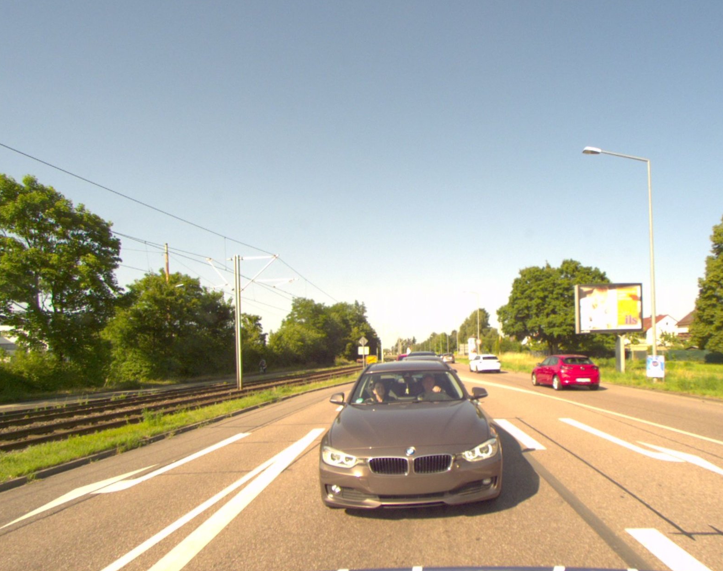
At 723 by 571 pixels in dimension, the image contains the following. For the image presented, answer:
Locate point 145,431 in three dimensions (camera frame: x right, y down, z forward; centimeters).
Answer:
(-490, 345, 1006)

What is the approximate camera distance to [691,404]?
11.4 metres

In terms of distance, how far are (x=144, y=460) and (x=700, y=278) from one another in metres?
45.7

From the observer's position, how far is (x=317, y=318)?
7312cm

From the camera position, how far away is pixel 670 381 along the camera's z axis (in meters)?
15.0

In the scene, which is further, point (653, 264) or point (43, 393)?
point (43, 393)

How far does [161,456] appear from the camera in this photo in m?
7.93

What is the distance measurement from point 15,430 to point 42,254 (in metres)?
14.7

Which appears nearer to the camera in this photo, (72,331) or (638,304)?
(638,304)

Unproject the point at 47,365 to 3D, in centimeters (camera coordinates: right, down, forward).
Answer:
(-1694, 470, 2531)

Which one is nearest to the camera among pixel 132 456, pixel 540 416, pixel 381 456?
pixel 381 456

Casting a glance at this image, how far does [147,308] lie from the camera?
33562 mm

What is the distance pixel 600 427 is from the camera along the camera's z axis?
8004mm

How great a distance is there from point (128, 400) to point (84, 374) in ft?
28.5

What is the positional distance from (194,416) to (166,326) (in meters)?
23.3

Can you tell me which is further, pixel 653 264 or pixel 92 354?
pixel 92 354

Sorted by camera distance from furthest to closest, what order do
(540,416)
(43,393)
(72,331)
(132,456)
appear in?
(72,331) → (43,393) → (540,416) → (132,456)

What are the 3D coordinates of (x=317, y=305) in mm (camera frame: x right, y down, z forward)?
(-6847, 3810, 74486)

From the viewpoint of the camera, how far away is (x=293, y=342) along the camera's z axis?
202 ft

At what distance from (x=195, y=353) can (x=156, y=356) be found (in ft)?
13.4

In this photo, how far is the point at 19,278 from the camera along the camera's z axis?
23684 millimetres

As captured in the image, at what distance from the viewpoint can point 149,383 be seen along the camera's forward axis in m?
31.4

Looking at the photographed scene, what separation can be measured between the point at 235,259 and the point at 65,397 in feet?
38.1
